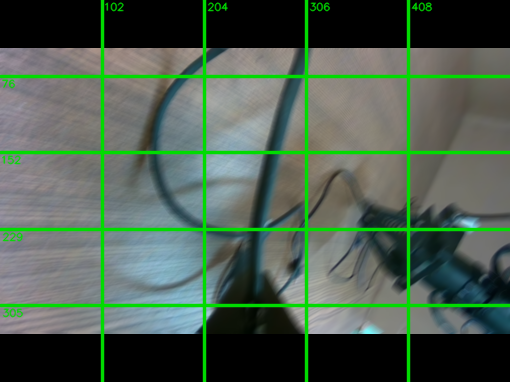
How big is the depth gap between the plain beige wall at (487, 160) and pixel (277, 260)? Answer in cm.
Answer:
The gap is 50.9 cm.
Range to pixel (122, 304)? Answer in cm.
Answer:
Maybe 16.0 cm.
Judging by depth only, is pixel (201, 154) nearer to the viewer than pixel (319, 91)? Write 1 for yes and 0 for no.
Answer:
1
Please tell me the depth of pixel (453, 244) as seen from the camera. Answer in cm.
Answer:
29.2 cm.
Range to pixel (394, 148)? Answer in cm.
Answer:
Looks like 42.9 cm.
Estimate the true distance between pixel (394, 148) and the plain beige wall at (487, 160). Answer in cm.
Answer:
Around 60.8 cm.
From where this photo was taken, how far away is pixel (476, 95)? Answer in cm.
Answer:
That's 71.5 cm.
